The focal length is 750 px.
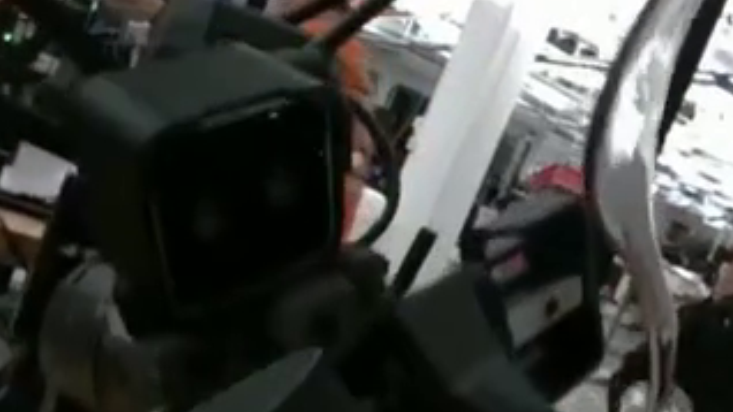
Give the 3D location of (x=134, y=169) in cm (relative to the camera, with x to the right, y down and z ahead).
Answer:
(-4.3, -0.7, 15.0)

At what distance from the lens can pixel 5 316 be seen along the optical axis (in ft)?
8.406

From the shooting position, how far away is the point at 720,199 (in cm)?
415.2

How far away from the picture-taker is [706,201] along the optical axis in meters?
4.189

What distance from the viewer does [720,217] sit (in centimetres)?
415.0

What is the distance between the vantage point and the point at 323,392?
105mm

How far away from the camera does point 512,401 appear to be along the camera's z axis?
138 mm

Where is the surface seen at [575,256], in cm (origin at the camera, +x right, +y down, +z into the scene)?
(5.9, 1.4, 20.5)

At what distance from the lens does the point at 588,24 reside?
4818mm

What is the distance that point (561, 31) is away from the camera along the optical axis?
4.913m

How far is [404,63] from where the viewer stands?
5550 millimetres
